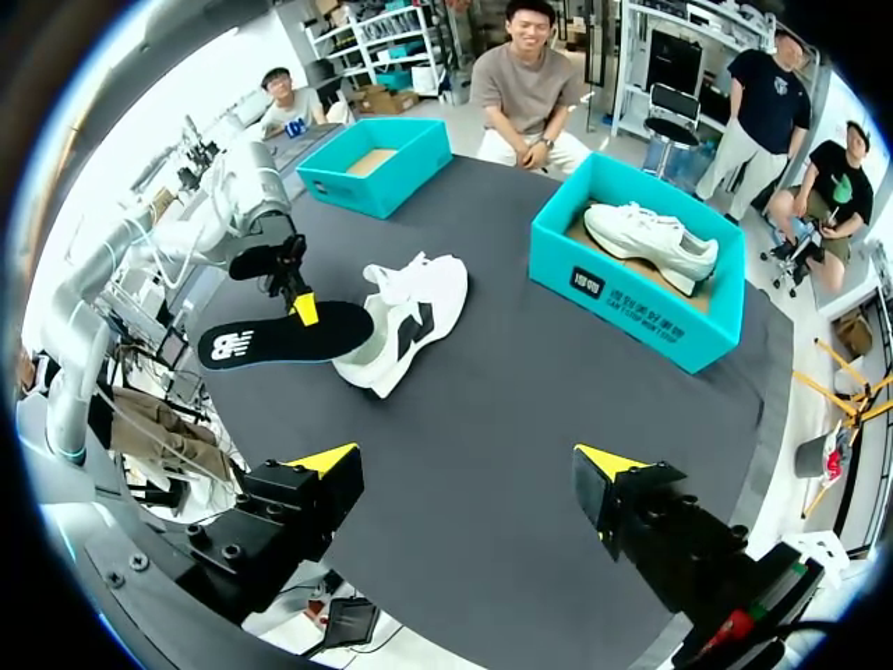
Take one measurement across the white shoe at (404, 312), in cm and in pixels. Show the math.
Physical size ≈ 24.9 cm
Edges: (376, 394), (425, 256)
Apparent size = sqrt((425 - 376)^2 + (394 - 256)^2) = 146 px
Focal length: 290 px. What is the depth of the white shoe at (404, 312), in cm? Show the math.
Distance from the camera = focal length * physical size / apparent size = 290 * 24.9 / 146 = 49.5 cm
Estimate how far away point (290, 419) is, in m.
0.496
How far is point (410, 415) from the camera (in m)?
0.468
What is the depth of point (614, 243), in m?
0.503
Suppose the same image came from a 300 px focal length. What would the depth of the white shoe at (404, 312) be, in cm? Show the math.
Distance from the camera = focal length * physical size / apparent size = 300 * 24.9 / 146 = 51.2 cm
